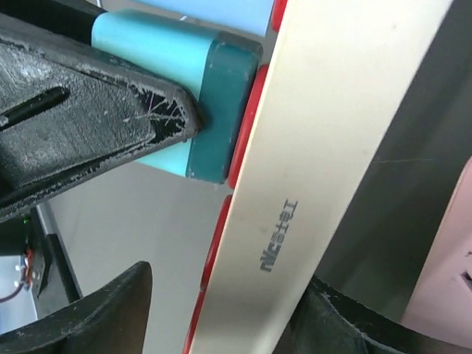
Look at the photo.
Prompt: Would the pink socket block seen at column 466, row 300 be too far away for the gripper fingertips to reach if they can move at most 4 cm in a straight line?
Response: Yep.

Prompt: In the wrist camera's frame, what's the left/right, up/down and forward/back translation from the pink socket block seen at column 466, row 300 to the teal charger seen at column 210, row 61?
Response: 6.5 cm left, then 6.1 cm up, then 0.0 cm forward.

